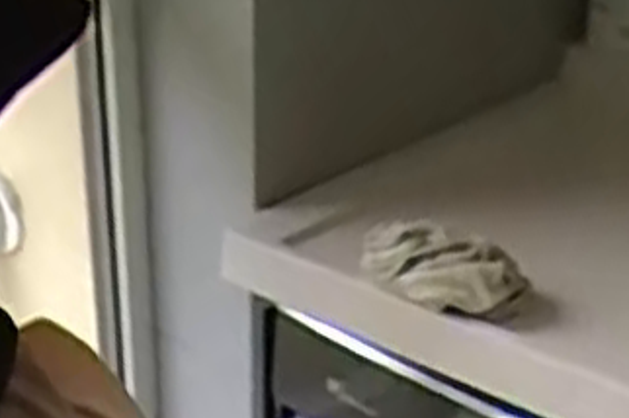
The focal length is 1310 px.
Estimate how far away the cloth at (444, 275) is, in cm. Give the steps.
Edge pixels: (363, 241), (526, 293)
Physical size ≈ 13.1 cm
Size in the image = √((526 - 363)² + (293 - 241)²) = 171 px
Distance = focal length · physical size / size in the image = 1310 · 13.1 / 171 = 100.4 cm
